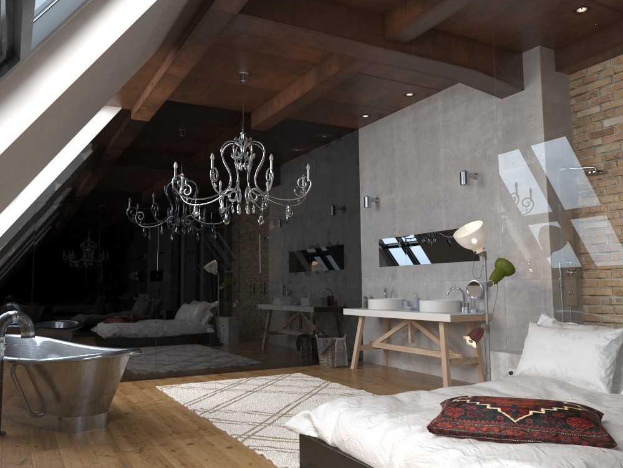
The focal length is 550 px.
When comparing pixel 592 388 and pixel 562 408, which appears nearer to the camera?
pixel 562 408

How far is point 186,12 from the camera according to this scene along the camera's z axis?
4.28 metres

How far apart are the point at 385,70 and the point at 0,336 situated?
440 centimetres

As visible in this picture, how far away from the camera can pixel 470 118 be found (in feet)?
20.2

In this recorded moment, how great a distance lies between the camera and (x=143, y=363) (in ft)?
21.0

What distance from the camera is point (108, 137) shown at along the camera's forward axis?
21.1ft

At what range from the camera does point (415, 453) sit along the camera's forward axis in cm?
240

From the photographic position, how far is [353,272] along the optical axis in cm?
789

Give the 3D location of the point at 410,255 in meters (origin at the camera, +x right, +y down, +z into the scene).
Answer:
(1.24, 0.27, 6.99)

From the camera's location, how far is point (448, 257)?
6385 millimetres

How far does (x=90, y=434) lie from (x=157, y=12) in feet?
9.68

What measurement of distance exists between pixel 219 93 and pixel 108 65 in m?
3.48

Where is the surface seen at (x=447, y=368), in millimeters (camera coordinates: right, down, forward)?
(1380, 1365, 5623)

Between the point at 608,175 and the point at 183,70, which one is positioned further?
the point at 183,70

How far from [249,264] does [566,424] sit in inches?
206

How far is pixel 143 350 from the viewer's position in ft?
21.0

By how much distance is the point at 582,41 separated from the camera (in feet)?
14.0

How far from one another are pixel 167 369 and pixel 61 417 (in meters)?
2.44

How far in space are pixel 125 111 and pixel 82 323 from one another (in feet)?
8.22

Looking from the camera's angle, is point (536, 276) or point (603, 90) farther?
point (536, 276)

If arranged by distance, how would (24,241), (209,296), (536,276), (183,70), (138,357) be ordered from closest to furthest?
1. (536,276)
2. (183,70)
3. (24,241)
4. (138,357)
5. (209,296)

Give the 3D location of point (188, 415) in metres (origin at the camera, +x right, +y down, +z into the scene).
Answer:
(-1.02, 1.51, 4.58)

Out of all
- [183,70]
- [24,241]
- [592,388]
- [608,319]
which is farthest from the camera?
[24,241]
